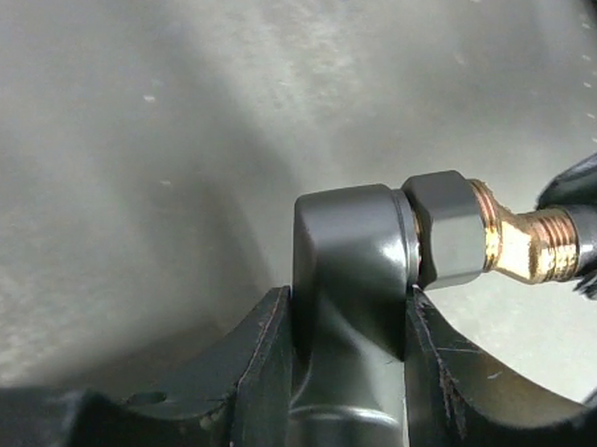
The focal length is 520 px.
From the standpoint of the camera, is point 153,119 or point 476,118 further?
point 476,118

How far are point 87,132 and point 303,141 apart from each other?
72 millimetres

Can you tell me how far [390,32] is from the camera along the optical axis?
195 millimetres

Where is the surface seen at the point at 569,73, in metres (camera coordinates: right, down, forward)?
(0.127, -0.071, 0.232)

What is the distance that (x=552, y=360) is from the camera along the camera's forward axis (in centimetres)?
28.2

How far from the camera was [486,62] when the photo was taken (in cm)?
21.4

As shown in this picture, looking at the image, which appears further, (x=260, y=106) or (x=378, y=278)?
(x=260, y=106)

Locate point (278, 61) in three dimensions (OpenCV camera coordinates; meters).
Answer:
(-0.007, -0.057, 0.182)

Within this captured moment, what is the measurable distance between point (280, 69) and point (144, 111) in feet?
0.158

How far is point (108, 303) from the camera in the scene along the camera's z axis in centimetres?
18.2

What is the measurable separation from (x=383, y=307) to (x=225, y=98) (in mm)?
94

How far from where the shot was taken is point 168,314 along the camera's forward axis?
0.627ft

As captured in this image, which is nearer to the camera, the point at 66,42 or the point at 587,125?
the point at 66,42

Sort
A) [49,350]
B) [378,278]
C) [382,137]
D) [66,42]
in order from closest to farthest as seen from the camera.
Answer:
[378,278], [66,42], [49,350], [382,137]

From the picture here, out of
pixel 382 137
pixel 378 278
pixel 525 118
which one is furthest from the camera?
pixel 525 118

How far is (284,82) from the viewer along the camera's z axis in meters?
0.185

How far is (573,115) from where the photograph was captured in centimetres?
24.0

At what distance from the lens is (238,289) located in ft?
0.652

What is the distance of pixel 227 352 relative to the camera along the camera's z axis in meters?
0.099

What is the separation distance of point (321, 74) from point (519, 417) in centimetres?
15.2

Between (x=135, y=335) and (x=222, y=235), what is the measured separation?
0.154 feet

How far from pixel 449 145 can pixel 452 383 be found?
157mm

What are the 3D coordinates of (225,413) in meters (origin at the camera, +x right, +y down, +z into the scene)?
(-0.011, 0.028, 0.077)
